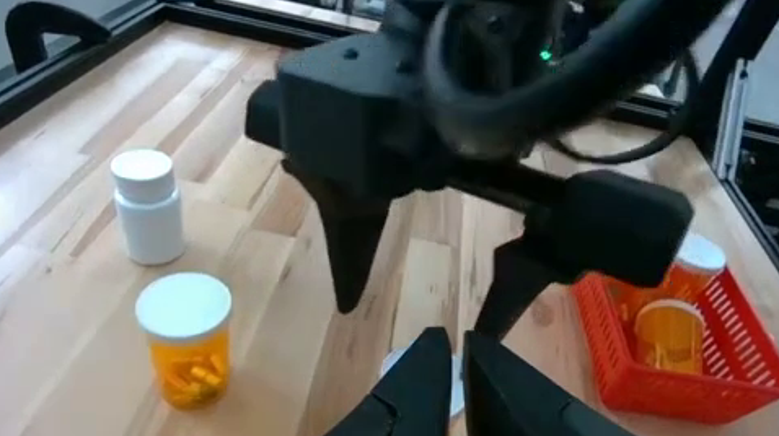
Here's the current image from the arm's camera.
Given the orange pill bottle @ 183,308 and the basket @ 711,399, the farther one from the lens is the basket.
